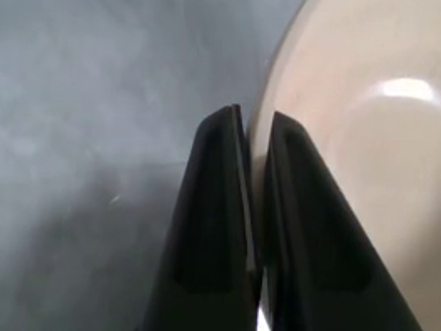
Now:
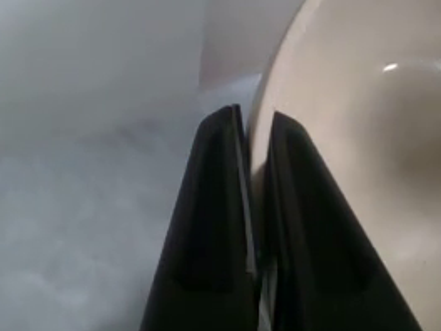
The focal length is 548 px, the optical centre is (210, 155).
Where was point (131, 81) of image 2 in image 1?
out of view
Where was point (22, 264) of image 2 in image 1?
out of view
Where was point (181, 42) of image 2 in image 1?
out of view
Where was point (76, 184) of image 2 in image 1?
[43, 37]
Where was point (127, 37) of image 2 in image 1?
out of view
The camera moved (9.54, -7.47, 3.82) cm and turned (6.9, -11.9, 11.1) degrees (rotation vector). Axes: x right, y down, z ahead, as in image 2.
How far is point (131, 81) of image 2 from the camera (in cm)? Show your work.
In image 1: out of view, so can't triangulate
Estimated depth ≈ 50.4 cm
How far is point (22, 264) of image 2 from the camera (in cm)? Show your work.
In image 1: out of view, so can't triangulate
Estimated depth ≈ 70.0 cm
